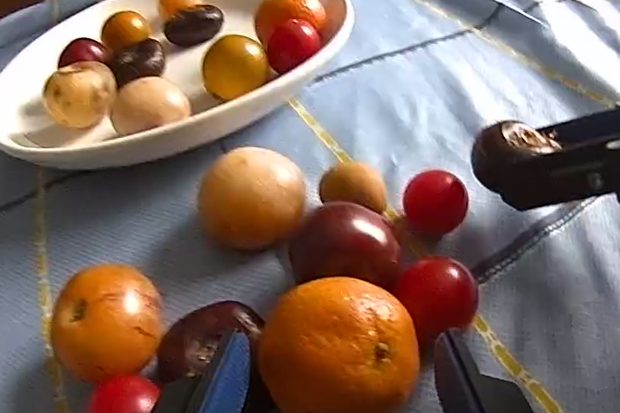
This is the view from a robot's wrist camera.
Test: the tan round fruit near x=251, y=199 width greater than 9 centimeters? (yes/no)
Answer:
No
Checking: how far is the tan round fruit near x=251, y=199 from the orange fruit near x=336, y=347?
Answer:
About 8.1 centimeters
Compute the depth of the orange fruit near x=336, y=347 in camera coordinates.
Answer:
About 11.8 centimeters
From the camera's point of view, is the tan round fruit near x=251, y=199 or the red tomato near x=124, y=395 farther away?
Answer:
The tan round fruit
